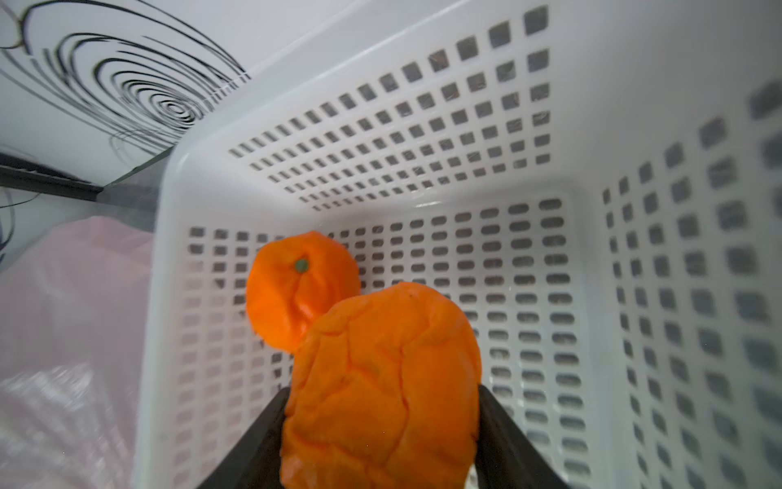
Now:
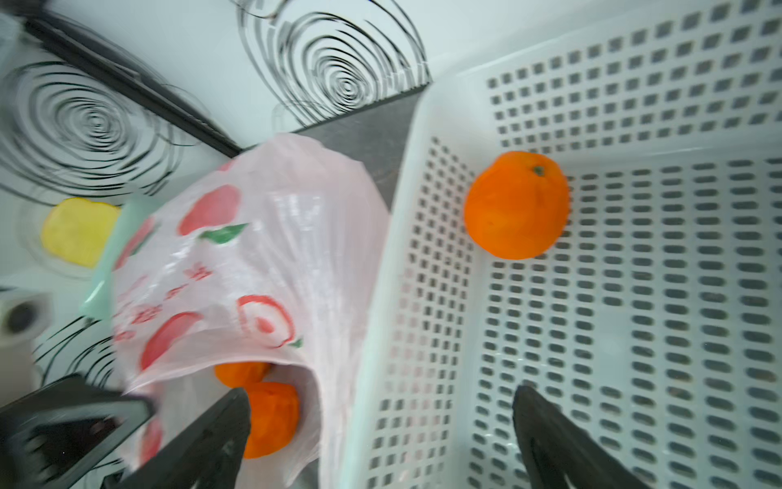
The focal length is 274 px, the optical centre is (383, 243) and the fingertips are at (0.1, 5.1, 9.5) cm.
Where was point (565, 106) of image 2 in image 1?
[332, 166]
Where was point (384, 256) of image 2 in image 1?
[140, 415]
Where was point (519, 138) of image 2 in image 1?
[313, 194]
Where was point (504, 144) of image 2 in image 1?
[302, 199]
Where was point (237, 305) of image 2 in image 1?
out of view
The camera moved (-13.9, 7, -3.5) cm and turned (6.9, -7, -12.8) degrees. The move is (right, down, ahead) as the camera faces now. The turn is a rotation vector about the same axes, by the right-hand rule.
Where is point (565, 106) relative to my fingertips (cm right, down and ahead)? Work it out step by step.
In image 1: (332, 166)
Lens distortion: small
Corrected for the turn = (332, 166) rotated by (-6.9, 7, 12.8) degrees = (381, 196)
Disparity in x = 381 - 565 = -184 px
Pixels from centre = 381 - 383 = -2 px
Depth = (focal length · move right - pixels from centre · move ahead) / disparity = (274 · (-13.9) - (-2) · (-3.5)) / (-184) = (-3808.6 - 7) / (-184) = -3815.6 / (-184) = 20.7 cm
Right of the camera ≈ 13.8 cm
Down from the camera ≈ -9.7 cm
Offset = (right, down, depth) - fingertips = (13.8, -9.7, 20.7) - (0.1, 5.1, 9.5) = (13.7, -14.8, 11.2) cm
Between the fingers? no
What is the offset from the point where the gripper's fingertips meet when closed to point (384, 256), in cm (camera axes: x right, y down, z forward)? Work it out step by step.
In image 1: (140, 415)
Lens distortion: small
Corrected for the turn = (140, 415) rotated by (-6.9, 7, 12.8) degrees = (147, 388)
Disparity in x = 147 - 384 = -237 px
Pixels from centre = 147 - 383 = -236 px
Depth = (focal length · move right - pixels from centre · move ahead) / disparity = (274 · (-13.9) - (-236) · (-3.5)) / (-237) = (-3808.6 - 826) / (-237) = -4634.6 / (-237) = 19.6 cm
Right of the camera = (x - centre x) · depth / focal length = (384 - 383) · 19.6 / 274 = 0.1 cm
Down from the camera = (y - centre y) · depth / focal length = (256 - 243) · 19.6 / 274 = 0.9 cm
Offset = (right, down, depth) - fingertips = (0.1, 0.9, 19.6) - (0.1, 5.1, 9.5) = (0.0, -4.2, 10.1) cm
Between the fingers? no
